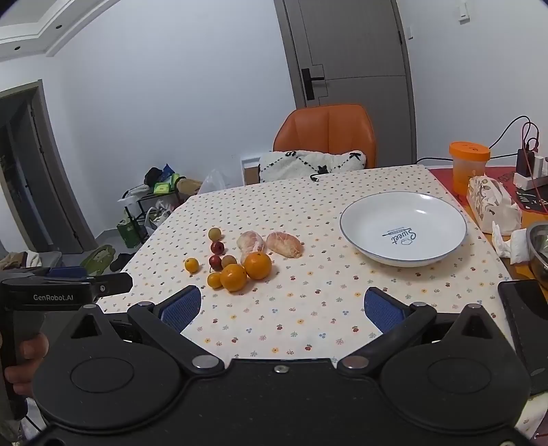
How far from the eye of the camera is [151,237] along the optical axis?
0.567m

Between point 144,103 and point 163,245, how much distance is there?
1.821 metres

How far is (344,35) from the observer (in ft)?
4.492

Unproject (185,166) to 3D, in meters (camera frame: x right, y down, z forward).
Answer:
(-0.795, -0.496, 1.970)

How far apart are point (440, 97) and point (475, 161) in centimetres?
108.5

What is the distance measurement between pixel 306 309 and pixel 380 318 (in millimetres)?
205

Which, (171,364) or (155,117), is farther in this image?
(155,117)

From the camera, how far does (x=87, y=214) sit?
220.4cm

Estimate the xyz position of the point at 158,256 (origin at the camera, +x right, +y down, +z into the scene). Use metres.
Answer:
(-0.253, 0.061, 0.482)

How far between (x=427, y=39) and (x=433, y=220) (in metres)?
1.395

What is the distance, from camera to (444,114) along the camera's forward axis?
3.767 feet

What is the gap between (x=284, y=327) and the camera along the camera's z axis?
0.933ft

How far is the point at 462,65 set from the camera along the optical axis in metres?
0.798

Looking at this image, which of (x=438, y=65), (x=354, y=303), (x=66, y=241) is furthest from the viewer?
(x=66, y=241)

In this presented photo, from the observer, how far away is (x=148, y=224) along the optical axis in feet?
5.993

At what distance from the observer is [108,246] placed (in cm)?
226.8

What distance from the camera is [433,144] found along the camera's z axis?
1395mm

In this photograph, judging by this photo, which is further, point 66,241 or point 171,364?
point 66,241

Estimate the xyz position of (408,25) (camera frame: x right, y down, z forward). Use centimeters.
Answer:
(85.3, -135.7, 116.2)

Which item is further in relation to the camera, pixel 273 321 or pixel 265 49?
pixel 265 49

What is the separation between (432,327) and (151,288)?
42.8 centimetres

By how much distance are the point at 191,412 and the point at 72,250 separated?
340.8 centimetres

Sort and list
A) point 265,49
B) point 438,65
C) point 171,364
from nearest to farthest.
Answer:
point 171,364, point 438,65, point 265,49
